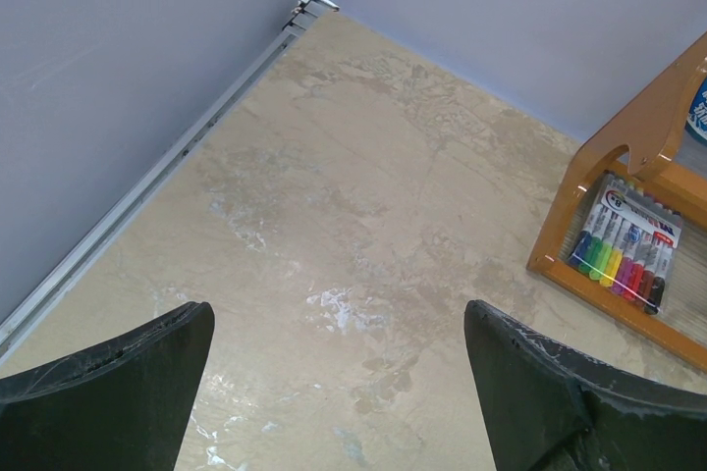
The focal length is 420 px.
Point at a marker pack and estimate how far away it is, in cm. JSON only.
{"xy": [628, 235], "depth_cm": 44.7}
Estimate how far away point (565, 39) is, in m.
0.451
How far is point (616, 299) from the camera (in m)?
0.425
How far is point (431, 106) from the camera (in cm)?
51.8
